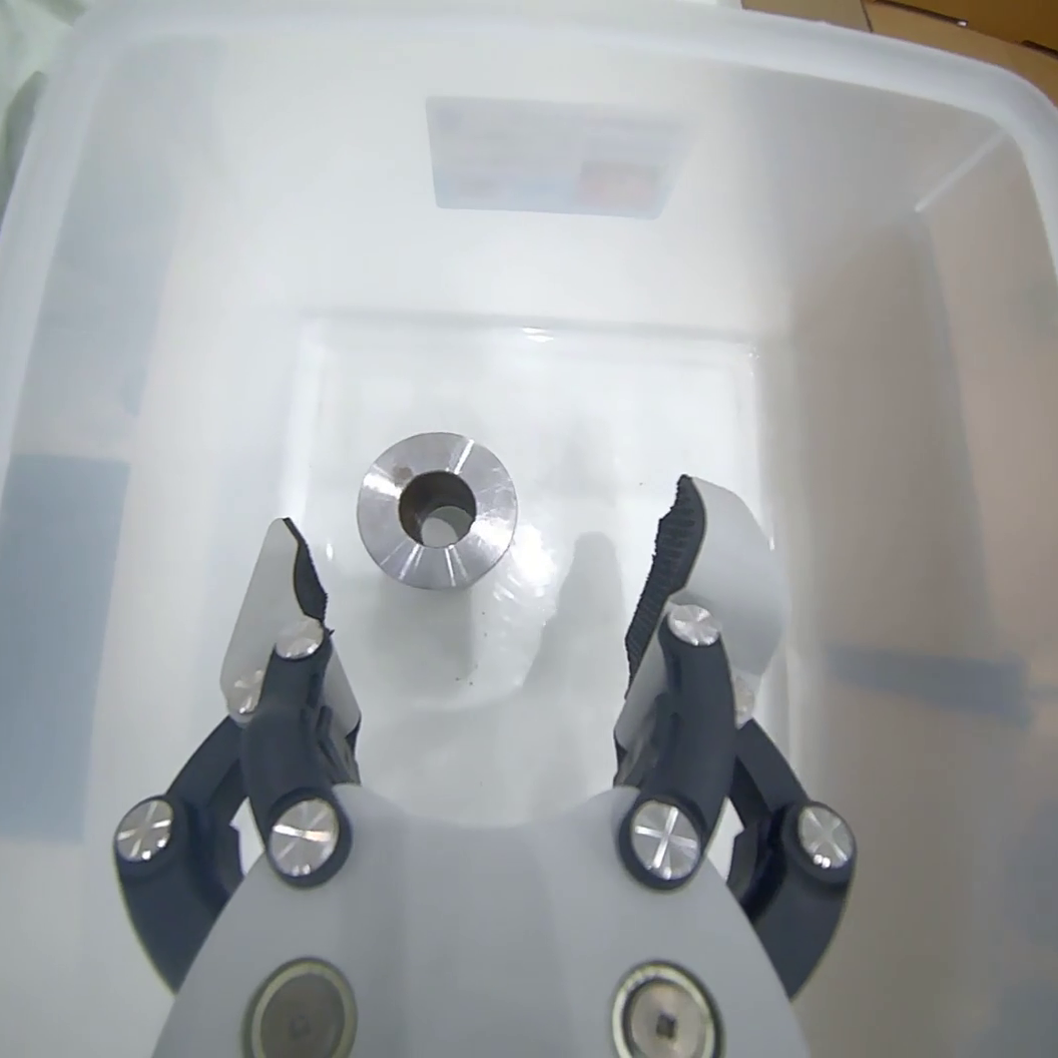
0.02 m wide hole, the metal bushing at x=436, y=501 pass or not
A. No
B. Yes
A
